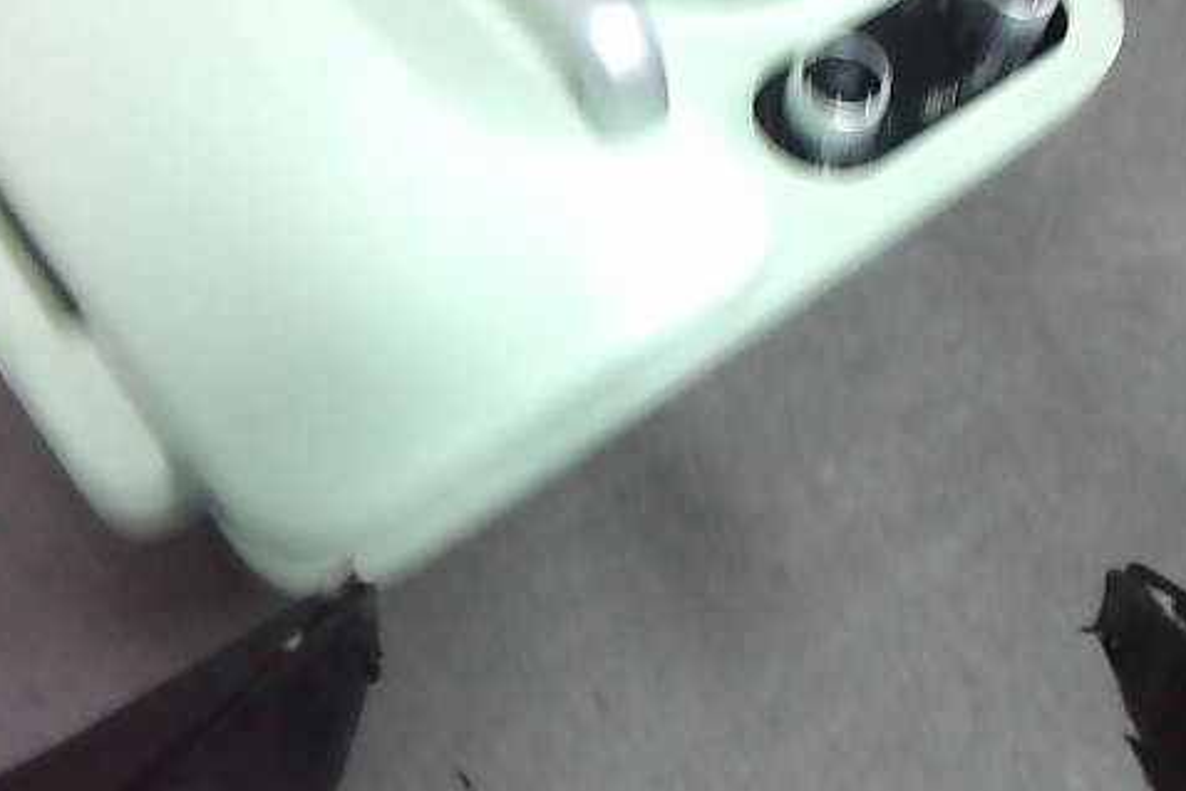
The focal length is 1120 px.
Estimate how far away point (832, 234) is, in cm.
35.7
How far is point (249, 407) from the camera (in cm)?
27.2
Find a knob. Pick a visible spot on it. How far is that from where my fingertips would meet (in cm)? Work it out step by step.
Where the fingertips would meet: pixel (752, 606), depth: about 12.3 cm
Knob: pixel (842, 80), depth: about 36.0 cm
Forward = object depth - fingertip depth = 36.0 - 12.3 = 23.7 cm
Right of the fingertips: about 3.1 cm
Down from the fingertips: about -11.1 cm
Distance = sqrt(forward^2 + right^2 + down^2) = sqrt(23.7^2 + 3.1^2 + (-11.1)^2) = 26.4 cm
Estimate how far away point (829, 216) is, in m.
0.359
